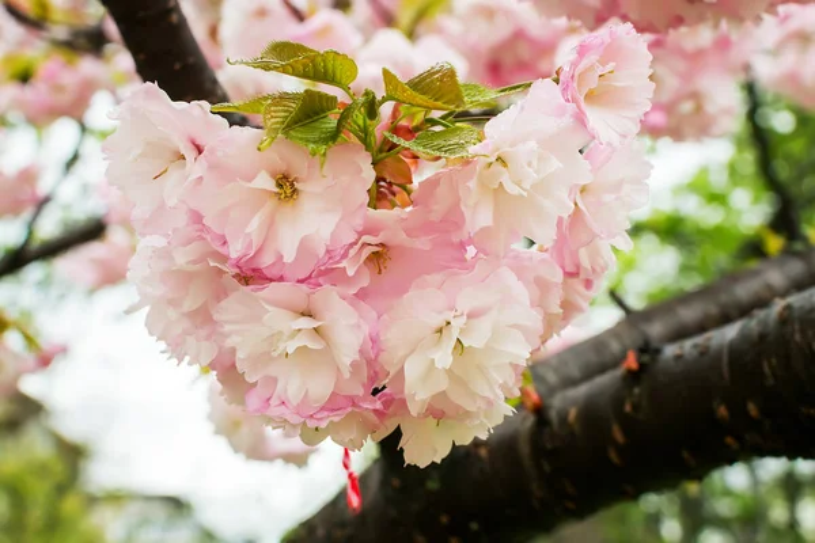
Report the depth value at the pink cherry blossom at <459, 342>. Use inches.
About 12.3 inches.

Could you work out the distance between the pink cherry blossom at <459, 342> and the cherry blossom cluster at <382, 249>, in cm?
About 3.2 centimeters.

